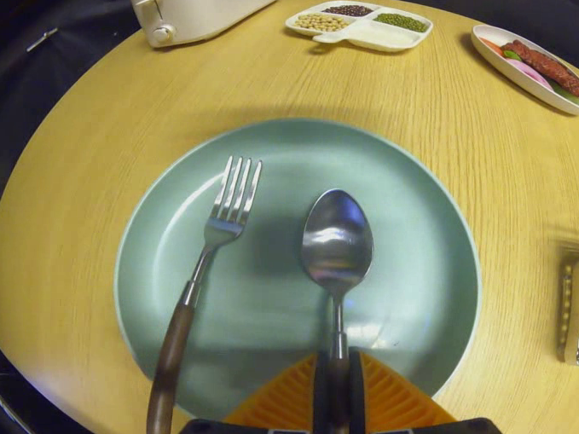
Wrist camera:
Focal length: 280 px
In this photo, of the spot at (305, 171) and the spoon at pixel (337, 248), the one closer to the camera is the spoon at pixel (337, 248).
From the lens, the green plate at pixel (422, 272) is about 14.5 cm away.
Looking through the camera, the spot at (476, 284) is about 11.7 cm away.
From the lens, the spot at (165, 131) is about 22.3 cm away.
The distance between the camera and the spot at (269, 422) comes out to 7.2 cm.
